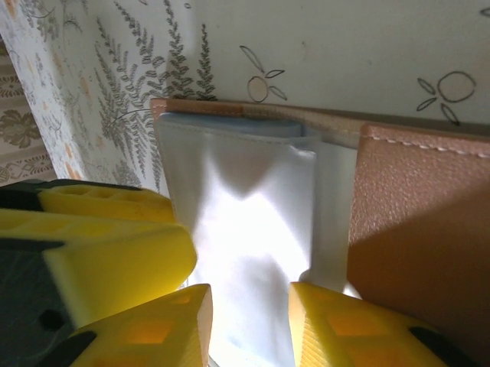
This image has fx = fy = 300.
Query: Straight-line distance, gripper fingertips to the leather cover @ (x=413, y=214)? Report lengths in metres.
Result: 0.054 meters
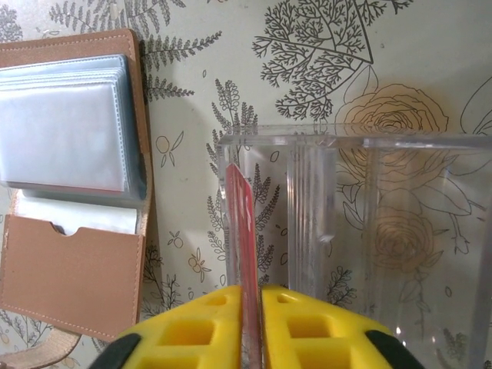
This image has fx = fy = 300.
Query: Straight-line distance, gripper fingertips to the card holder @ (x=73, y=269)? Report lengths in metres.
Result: 0.124 meters
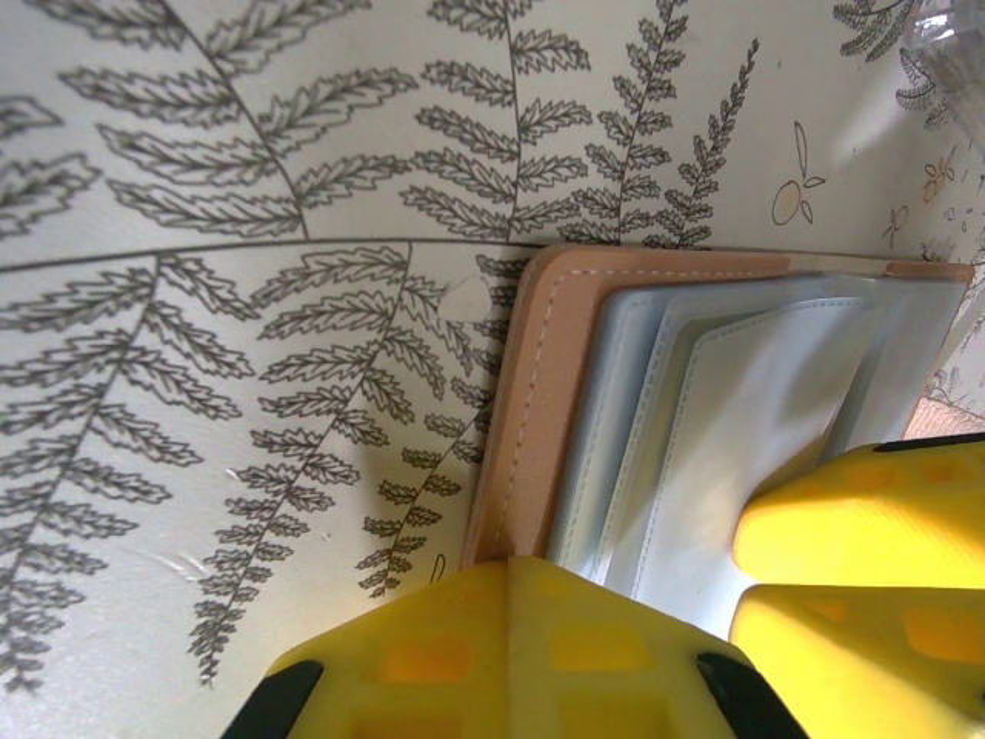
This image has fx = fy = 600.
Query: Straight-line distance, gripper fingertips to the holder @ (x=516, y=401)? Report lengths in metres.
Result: 0.034 meters
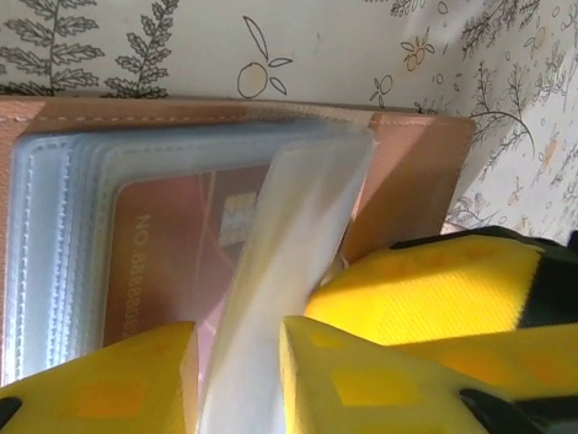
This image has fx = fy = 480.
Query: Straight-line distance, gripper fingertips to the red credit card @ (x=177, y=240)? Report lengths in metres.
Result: 0.025 meters
